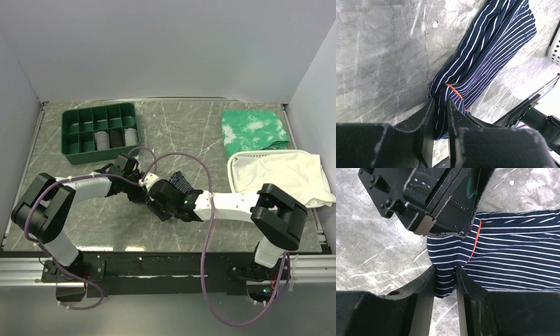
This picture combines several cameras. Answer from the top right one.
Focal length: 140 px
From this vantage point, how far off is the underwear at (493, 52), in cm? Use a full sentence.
From the lens, the underwear at (493, 52) is about 17.2 cm away.
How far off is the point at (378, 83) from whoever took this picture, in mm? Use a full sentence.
The distance between the lens and the point at (378, 83) is 110 mm.
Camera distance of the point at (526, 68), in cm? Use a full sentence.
The depth of the point at (526, 68) is 29.7 cm.
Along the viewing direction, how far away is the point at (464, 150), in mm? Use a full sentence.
In this image, the depth of the point at (464, 150) is roughly 31 mm.
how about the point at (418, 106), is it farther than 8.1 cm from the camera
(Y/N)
Y
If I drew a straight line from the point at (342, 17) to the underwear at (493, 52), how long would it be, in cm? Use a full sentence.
The 3D distance between the point at (342, 17) and the underwear at (493, 52) comes to 15.1 cm.
